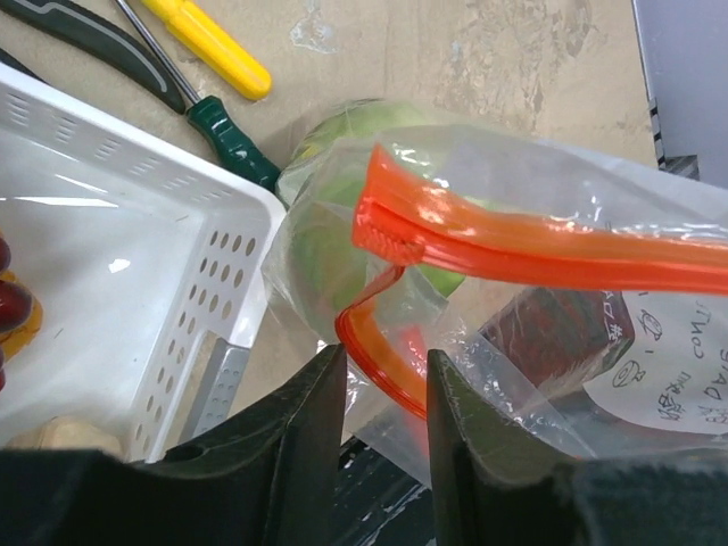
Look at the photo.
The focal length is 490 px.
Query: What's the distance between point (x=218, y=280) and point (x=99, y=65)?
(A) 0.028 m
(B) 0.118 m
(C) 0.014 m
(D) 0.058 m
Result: B
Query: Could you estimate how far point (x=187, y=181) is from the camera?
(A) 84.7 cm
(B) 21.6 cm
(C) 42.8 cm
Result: B
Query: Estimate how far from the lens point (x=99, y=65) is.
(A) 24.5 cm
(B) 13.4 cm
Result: A
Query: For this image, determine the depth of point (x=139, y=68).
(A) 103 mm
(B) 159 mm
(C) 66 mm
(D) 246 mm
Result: D
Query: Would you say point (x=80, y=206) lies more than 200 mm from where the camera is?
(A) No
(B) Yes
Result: B
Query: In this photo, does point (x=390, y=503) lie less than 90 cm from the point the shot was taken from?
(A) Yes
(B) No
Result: A
